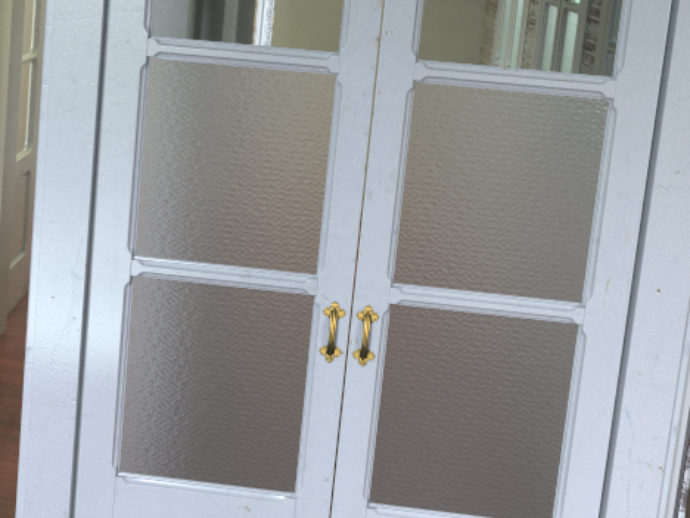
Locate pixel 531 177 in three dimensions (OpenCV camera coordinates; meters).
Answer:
(0.35, -0.15, 2.50)

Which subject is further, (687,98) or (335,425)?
(335,425)

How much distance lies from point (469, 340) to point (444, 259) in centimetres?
17

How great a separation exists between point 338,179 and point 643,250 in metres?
0.58

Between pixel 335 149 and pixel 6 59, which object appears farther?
pixel 6 59

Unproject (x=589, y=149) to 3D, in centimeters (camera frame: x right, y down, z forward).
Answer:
(45, -20, 249)

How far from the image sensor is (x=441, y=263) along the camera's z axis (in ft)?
8.34

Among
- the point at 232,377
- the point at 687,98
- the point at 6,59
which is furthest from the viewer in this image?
the point at 6,59

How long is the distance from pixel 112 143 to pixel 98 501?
2.40 ft

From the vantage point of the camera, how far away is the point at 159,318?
2568mm

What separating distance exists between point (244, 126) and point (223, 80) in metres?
0.10

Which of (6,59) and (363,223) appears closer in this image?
(363,223)

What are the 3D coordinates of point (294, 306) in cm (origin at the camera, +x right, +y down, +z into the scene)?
(-10, 9, 256)

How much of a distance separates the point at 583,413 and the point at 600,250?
0.32m

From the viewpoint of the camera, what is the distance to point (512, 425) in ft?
8.59

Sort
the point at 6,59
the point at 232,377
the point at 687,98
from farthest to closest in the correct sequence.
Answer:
the point at 6,59, the point at 232,377, the point at 687,98

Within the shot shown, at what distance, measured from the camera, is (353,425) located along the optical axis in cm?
260

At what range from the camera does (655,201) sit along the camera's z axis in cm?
249

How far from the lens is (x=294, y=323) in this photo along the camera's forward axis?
8.43 feet

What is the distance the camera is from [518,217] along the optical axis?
252 cm

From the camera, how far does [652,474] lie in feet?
8.57

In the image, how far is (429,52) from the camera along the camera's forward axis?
2.44 meters

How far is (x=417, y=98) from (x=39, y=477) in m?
1.07
